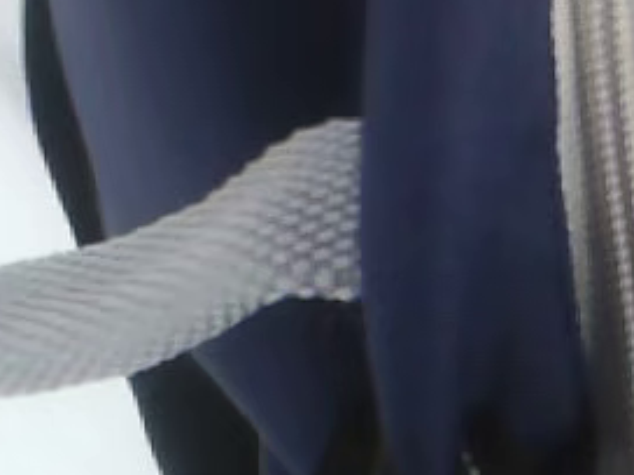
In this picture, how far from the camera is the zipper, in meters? ~0.109 m.
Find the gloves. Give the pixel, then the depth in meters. This photo doesn't show any gloves.
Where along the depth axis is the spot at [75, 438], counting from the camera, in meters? ~0.319 m.
